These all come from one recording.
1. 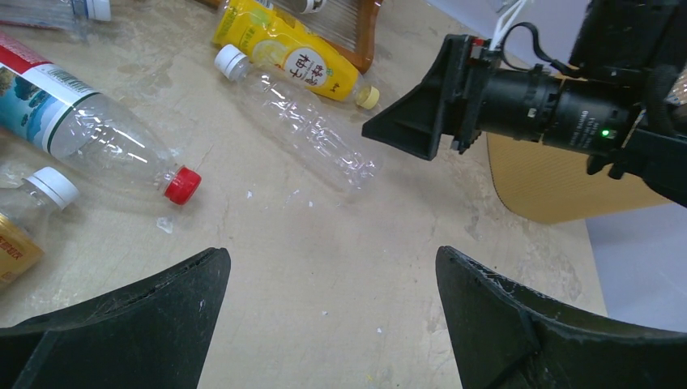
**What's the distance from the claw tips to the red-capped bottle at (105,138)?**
9.0 inches.

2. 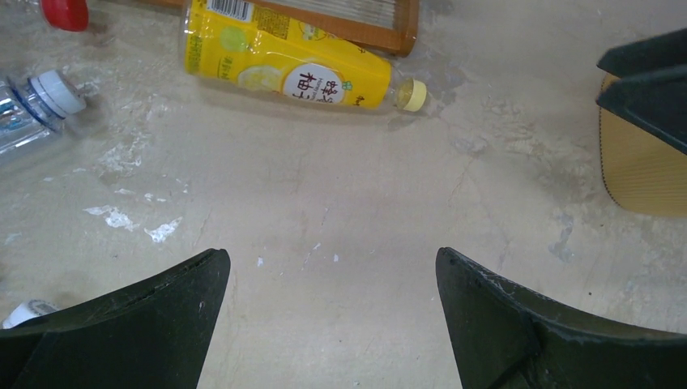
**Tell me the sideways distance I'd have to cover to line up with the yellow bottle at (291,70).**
Left by 1.5 inches.

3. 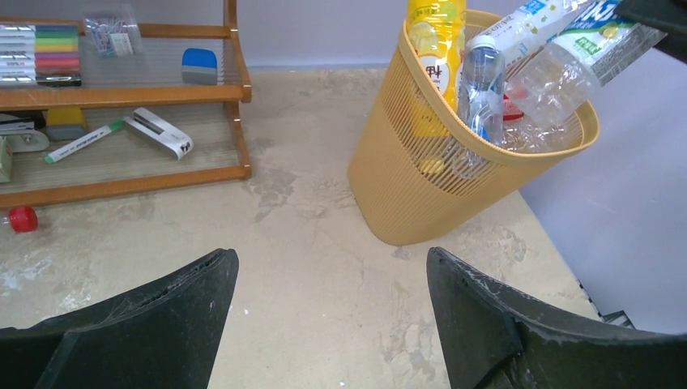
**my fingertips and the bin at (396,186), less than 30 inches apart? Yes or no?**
Yes.

